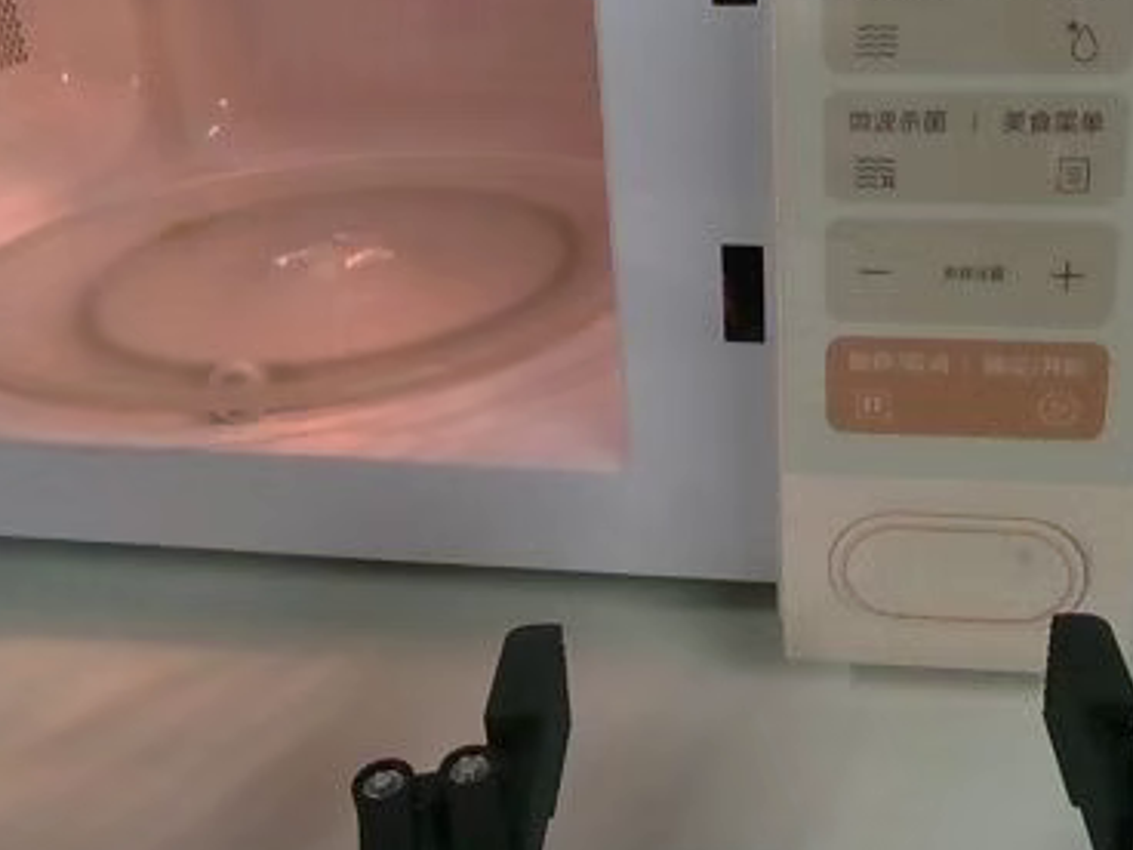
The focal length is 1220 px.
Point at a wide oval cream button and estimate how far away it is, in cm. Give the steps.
Position in the image: (912, 568)
Edges: (832, 561), (1084, 574)
Size in the image = sqrt((1084 - 832)^2 + (574 - 561)^2) = 252 px
Physical size: about 5.7 cm
Distance from the camera = focal length * physical size / size in the image = 1220 * 5.7 / 252 = 27.6 cm
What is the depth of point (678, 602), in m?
0.331
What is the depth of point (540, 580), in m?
0.338
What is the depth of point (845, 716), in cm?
29.0
